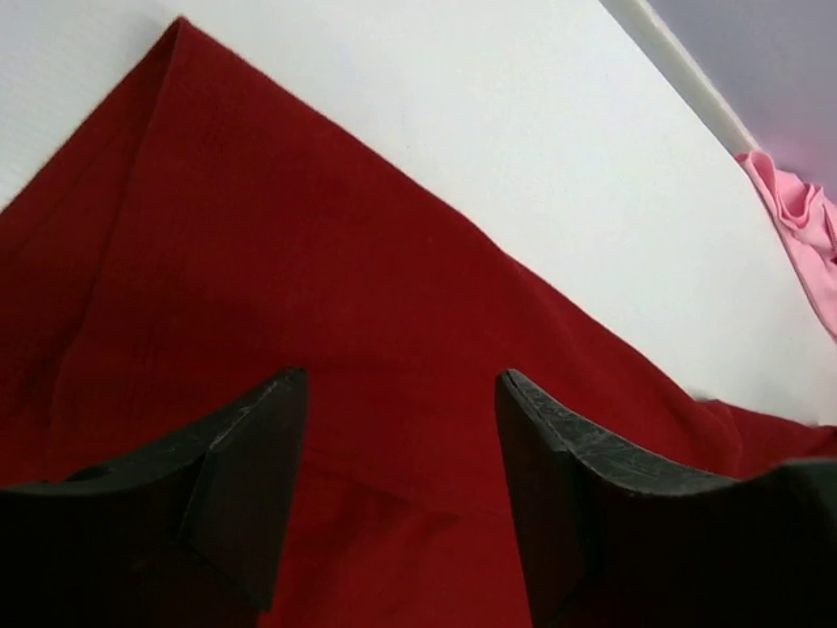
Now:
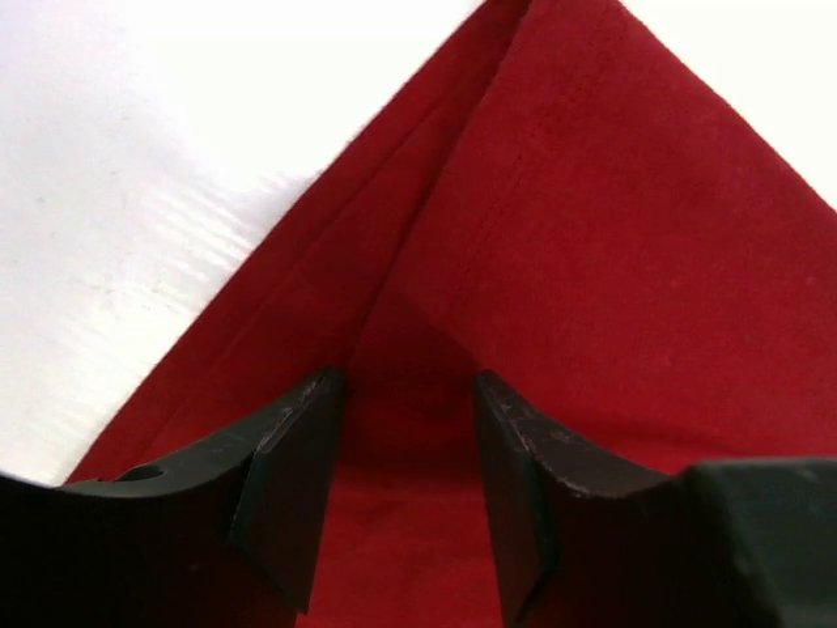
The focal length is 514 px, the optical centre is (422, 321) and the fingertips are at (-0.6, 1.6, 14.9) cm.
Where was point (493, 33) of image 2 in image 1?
[151, 81]
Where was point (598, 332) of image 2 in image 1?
[292, 297]
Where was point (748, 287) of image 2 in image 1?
[391, 249]
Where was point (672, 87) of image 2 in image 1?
[294, 112]
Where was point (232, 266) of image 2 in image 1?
out of view
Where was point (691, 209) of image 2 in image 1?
[335, 198]
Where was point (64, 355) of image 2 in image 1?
out of view
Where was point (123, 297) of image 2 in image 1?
out of view
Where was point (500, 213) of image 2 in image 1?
[189, 211]
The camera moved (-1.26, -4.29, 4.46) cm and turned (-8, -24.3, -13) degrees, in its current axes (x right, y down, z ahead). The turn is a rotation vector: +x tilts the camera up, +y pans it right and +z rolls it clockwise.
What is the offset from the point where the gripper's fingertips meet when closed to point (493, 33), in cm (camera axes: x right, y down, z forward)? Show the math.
Match in image 1: (151, 81)
Lens distortion: too large to triangulate
Depth ≈ 13.2 cm
Right of the camera = (x - centre x) × depth / focal length = (493 - 422) × 13.2 / 514 = 1.8 cm
Down from the camera = (y - centre y) × depth / focal length = (33 - 321) × 13.2 / 514 = -7.4 cm
Offset = (right, down, depth) - fingertips = (1.8, -7.4, 13.2) - (-0.6, 1.6, 14.9) = (2.4, -9.0, -1.7) cm
Is that point where the fingertips would close? no
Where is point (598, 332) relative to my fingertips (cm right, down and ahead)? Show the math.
Match in image 1: (292, 297)
Lens distortion: small
Corrected for the turn = (292, 297) rotated by (8, 24.3, 13) degrees = (529, 220)
Parallax in y = 220 - 332 = -112 px
Pixels from centre = 220 - 321 = -101 px
Depth = (focal length × move down - pixels from centre × move ahead) / parallax = (514 × (-4.29) - (-101) × 4.46) / (-112) = (-2205.06 - (-450.46)) / (-112) = -1754.6 / (-112) = 15.7 cm
Right of the camera = (x - centre x) × depth / focal length = (598 - 422) × 15.7 / 514 = 5.4 cm
Down from the camera = (y - centre y) × depth / focal length = (332 - 321) × 15.7 / 514 = 0.3 cm
Offset = (right, down, depth) - fingertips = (5.4, 0.3, 15.7) - (-0.6, 1.6, 14.9) = (6.0, -1.3, 0.8) cm
Is that point where the fingertips would close? no
